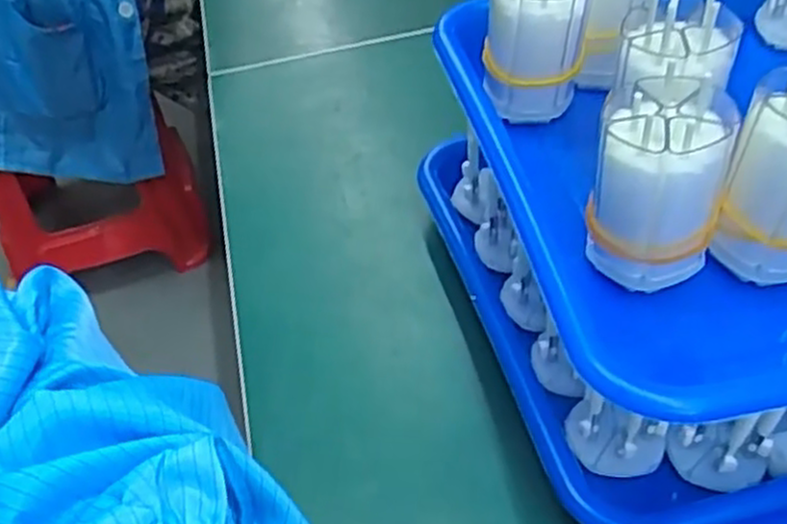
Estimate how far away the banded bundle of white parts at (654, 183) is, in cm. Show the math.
Opposite edges: (678, 76), (641, 291)
True span ≈ 7.2 cm
Span in the image = sqrt((678 - 641)^2 + (291 - 76)^2) = 218 px
Focal length ≈ 770 px
Depth = focal length * true span / span in the image = 770 * 7.2 / 218 = 25.4 cm
